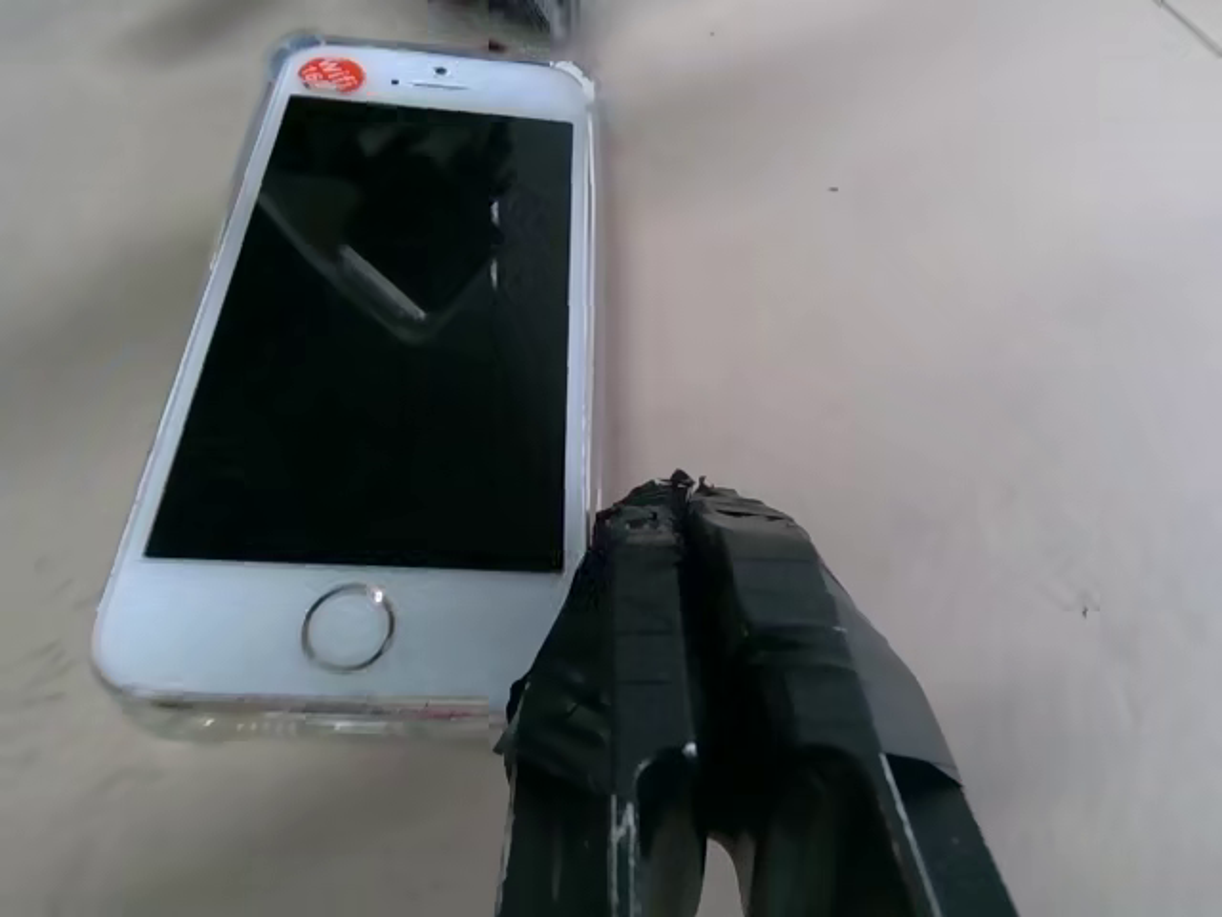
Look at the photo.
Prompt: If a sensor reports each object's distance from the lens in meters, which reading would be lower, the red sticker near (340, 75) or the round home button near (350, 621)?
Response: the round home button

Prompt: If a sensor reports each object's distance from the lens in meters, which reading would be lower, the red sticker near (340, 75) or the round home button near (350, 621)?
Response: the round home button

Prompt: If a lidar swept both from the same distance, which of the white smartphone near (358, 526) or the round home button near (350, 621) would it hit with fewer beams?
Response: the round home button

Prompt: If your eyes travel up the frame, which of the red sticker near (340, 75) or the white smartphone near (358, 526) is the final one they meet?
Response: the red sticker

